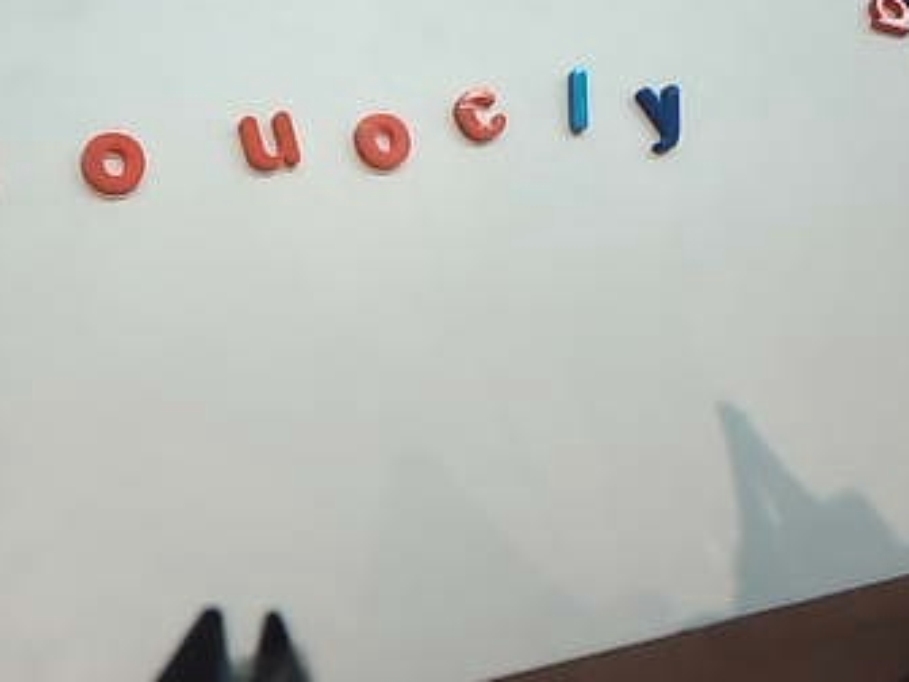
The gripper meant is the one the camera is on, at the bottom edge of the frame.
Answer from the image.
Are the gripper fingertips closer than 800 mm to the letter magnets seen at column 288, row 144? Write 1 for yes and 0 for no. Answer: 1
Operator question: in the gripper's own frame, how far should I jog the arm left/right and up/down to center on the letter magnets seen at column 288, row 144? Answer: 24 mm left, 160 mm down
